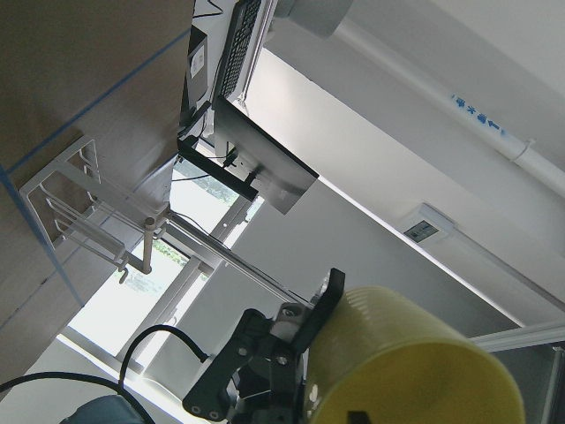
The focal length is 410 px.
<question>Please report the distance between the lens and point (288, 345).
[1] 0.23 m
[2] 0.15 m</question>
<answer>[1] 0.23 m</answer>
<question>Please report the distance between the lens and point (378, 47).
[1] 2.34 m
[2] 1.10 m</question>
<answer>[1] 2.34 m</answer>
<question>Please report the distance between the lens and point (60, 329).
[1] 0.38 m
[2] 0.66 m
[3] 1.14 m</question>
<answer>[3] 1.14 m</answer>
